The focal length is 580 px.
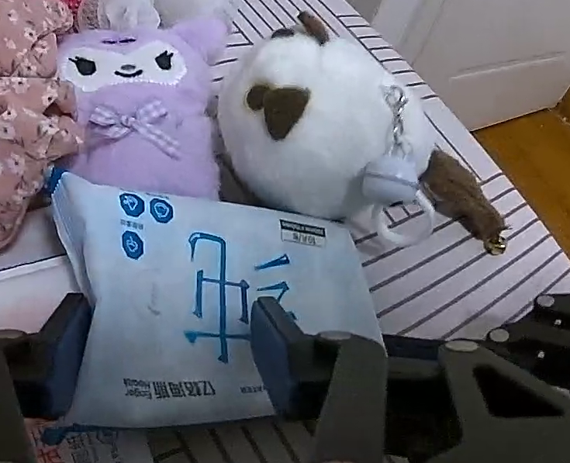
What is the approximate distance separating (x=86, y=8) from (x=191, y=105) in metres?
0.072

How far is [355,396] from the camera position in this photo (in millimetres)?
86

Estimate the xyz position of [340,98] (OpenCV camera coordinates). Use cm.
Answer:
(1.9, -4.3, 18.5)

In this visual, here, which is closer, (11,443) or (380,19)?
(11,443)

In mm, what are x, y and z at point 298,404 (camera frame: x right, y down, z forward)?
(3, 33, 106)

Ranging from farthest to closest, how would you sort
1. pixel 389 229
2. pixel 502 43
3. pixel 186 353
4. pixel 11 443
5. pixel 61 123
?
1. pixel 502 43
2. pixel 389 229
3. pixel 61 123
4. pixel 186 353
5. pixel 11 443

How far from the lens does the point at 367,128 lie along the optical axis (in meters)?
0.186

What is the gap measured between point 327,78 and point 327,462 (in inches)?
5.63

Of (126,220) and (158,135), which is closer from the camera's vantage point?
(126,220)

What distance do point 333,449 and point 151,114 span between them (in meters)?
0.153

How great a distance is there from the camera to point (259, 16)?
0.308m

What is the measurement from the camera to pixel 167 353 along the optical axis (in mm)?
148

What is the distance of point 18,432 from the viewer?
0.217 feet

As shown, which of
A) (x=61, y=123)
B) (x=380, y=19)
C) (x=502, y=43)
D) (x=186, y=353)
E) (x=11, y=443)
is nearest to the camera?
(x=11, y=443)

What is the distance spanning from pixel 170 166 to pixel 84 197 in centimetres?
4.7

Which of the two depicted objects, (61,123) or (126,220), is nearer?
(126,220)

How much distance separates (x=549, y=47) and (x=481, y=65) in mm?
269

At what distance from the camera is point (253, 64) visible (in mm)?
190

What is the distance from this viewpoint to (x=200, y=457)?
167 millimetres

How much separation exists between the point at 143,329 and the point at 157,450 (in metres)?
0.045

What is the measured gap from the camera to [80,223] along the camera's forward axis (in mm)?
146

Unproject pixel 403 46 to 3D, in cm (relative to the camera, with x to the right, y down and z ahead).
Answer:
(20.3, -29.6, 90.4)

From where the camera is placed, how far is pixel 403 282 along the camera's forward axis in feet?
0.757
